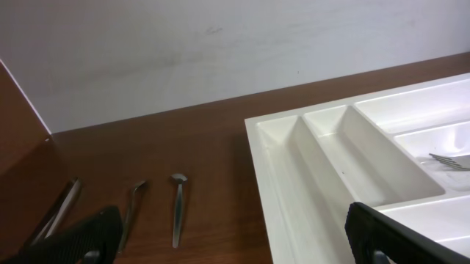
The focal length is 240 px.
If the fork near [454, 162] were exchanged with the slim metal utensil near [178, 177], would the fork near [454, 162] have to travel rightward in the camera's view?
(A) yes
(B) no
B
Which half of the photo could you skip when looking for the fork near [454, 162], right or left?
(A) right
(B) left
B
